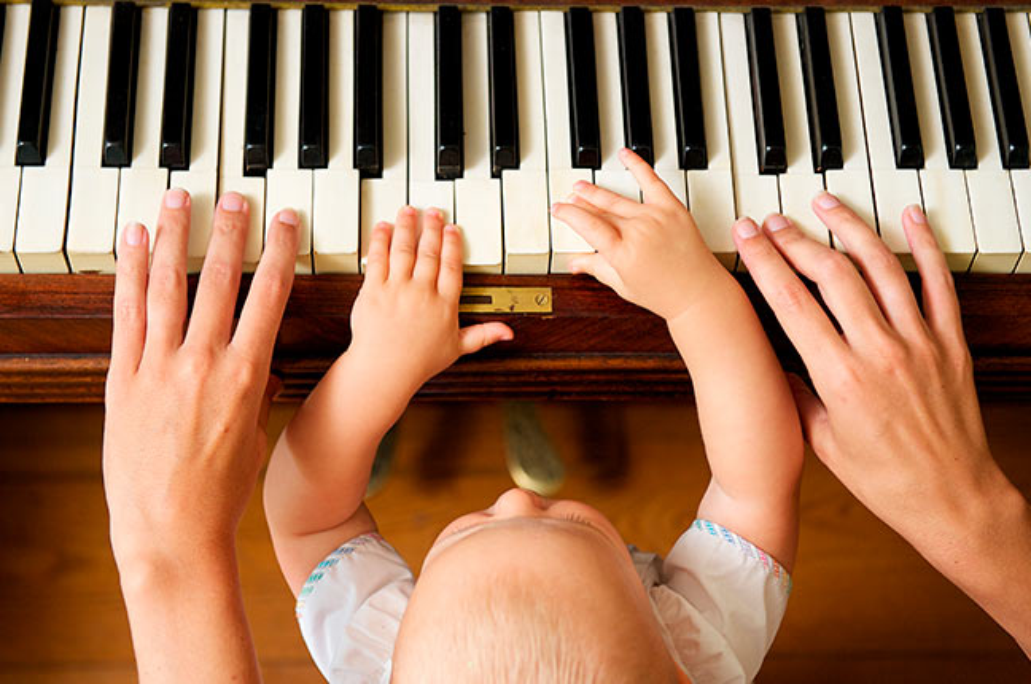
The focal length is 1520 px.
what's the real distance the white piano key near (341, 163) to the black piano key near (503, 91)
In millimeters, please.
Best guess: 84 mm.
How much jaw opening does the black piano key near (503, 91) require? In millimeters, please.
About 12 mm, judging by the image.
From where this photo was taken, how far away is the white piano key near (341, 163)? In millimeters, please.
709 mm.
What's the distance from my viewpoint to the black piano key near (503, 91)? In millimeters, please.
I'd estimate 720 mm.
